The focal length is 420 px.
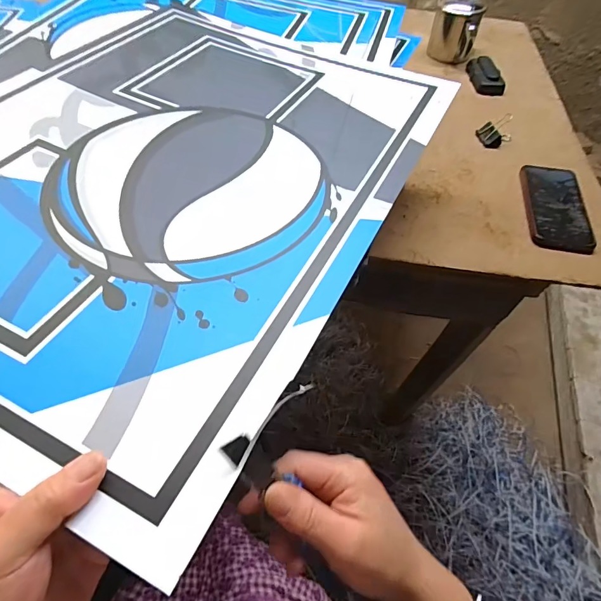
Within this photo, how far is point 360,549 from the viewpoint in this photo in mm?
243

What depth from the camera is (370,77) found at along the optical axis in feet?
1.76

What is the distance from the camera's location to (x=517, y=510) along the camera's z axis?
3.208 feet

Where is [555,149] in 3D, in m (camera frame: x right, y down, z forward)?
(0.406, -0.240, 0.662)

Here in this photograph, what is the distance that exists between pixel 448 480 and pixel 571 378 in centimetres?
49.9

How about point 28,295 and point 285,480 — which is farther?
point 28,295

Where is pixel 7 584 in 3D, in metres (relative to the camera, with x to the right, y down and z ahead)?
(-0.132, 0.128, 0.188)

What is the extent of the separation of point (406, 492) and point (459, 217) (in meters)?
0.73

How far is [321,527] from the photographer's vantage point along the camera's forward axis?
24.2 cm

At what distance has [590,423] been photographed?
1076mm

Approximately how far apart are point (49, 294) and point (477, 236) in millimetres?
485

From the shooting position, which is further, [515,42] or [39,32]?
[515,42]

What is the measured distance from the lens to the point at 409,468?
1023mm

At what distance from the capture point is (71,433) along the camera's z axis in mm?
236

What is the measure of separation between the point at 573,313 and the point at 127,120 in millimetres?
1383

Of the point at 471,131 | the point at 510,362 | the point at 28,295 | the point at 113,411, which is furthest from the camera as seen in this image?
the point at 510,362

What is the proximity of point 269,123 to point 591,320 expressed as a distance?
50.74 inches

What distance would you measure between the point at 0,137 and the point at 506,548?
116.0cm

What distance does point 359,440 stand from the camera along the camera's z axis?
3.476 feet

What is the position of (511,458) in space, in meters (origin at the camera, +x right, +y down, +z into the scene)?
(0.557, 0.415, 1.096)

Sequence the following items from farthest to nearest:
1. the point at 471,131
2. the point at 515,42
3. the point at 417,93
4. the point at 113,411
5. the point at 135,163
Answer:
the point at 515,42, the point at 471,131, the point at 417,93, the point at 135,163, the point at 113,411

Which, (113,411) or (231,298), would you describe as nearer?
(113,411)

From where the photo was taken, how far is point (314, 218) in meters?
0.36
